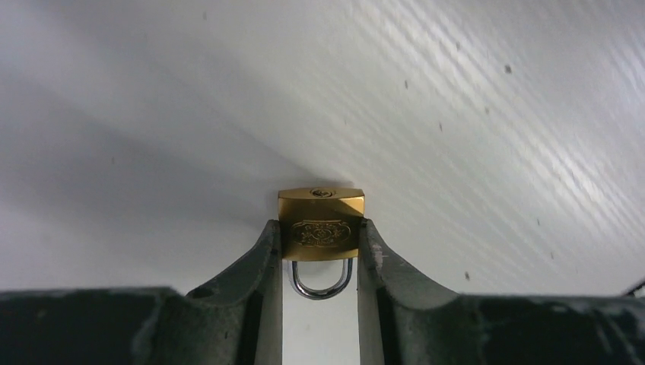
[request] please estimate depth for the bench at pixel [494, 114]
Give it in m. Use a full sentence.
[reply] From the viewpoint of this photo, the bench at pixel [494, 114] is 0.141 m away.
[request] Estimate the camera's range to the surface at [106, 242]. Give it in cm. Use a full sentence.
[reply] The camera sees the surface at [106, 242] at a depth of 15.4 cm.
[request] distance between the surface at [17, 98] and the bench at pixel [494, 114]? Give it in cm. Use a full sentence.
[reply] The actual distance between the surface at [17, 98] and the bench at pixel [494, 114] is close to 18.9 cm.
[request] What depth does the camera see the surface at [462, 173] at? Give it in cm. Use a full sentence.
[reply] Relative to the camera, the surface at [462, 173] sits at a depth of 15.3 cm.
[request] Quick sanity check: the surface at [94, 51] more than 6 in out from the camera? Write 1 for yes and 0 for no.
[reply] 0
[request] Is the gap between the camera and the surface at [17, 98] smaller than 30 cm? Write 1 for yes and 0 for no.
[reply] 1
